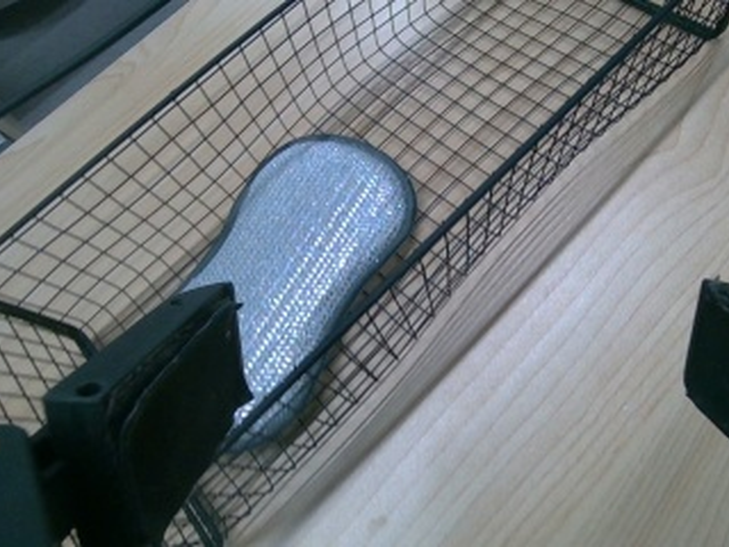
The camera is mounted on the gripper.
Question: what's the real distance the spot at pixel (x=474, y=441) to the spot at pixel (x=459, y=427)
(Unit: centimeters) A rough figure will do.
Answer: 1 cm.

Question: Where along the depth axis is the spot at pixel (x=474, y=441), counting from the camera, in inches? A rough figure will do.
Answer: 8 in.

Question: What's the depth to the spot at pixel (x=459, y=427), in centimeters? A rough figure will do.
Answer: 22 cm.

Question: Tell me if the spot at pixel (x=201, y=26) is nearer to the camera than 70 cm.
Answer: Yes.

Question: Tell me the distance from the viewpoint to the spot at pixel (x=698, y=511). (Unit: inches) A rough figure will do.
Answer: 7 in.

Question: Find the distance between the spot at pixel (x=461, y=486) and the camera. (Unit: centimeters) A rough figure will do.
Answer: 21 cm.

